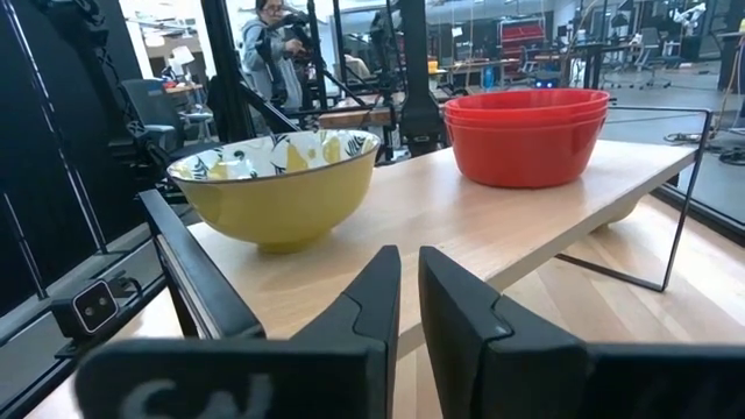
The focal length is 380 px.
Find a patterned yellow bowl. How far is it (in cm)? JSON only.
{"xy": [275, 186], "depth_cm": 16.7}
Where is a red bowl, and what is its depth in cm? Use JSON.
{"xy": [537, 157], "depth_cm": 25.8}
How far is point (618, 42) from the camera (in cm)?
362.9
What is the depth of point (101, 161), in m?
2.335
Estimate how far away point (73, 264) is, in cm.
215.3
